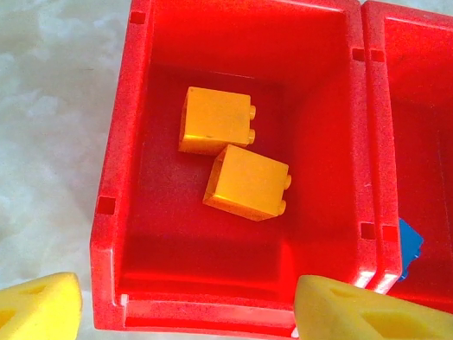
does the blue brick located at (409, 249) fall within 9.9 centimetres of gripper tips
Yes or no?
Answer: no
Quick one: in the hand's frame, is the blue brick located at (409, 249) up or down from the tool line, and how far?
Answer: 5.5 centimetres down
